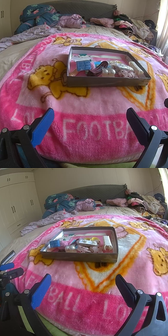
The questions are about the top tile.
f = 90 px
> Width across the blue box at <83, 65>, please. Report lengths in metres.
Approximately 0.032 metres
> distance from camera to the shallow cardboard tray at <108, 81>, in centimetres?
Approximately 25.7 centimetres
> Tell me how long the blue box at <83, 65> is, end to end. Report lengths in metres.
Approximately 0.046 metres
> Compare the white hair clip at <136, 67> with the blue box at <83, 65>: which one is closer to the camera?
The blue box
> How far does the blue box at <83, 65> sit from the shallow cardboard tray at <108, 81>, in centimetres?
Approximately 9.0 centimetres
